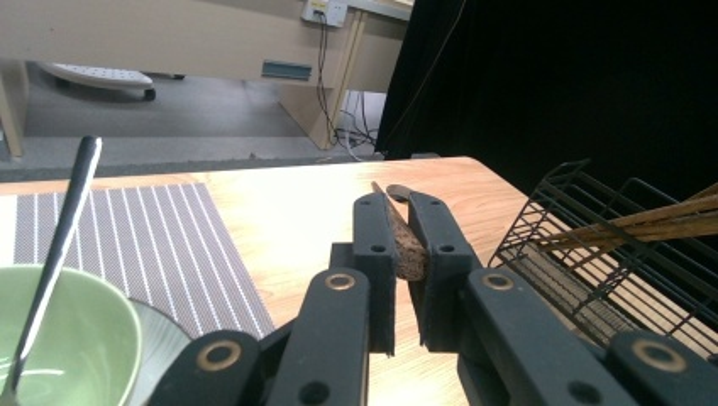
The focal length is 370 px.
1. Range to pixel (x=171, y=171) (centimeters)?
136 cm
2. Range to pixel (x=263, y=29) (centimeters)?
136 cm
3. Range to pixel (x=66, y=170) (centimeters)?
120 cm
